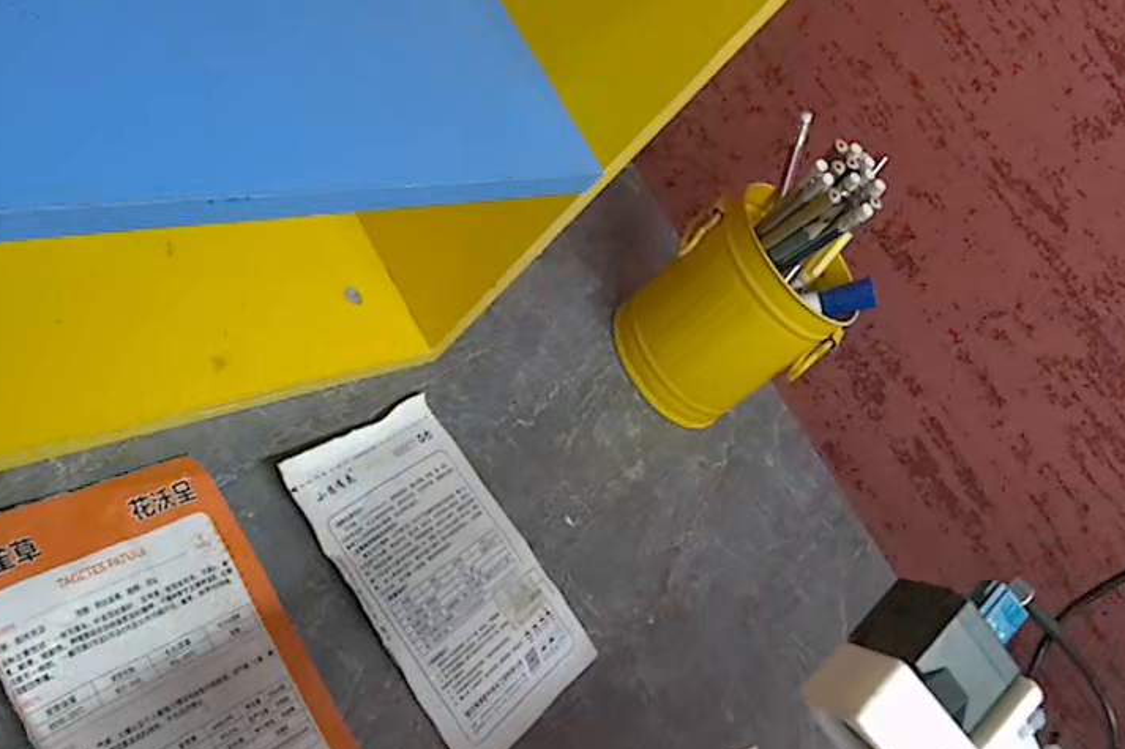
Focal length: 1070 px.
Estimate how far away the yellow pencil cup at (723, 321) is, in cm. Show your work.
True size ≈ 8.9 cm
Opposite edges: (683, 248), (760, 387)
Size in pixels = sqrt((760 - 683)^2 + (387 - 248)^2) = 159 px
Depth = focal length * true size / size in pixels = 1070 * 8.9 / 159 = 59.9 cm
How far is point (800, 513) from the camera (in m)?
0.700
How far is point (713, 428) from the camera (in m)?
0.685
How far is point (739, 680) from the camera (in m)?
0.573
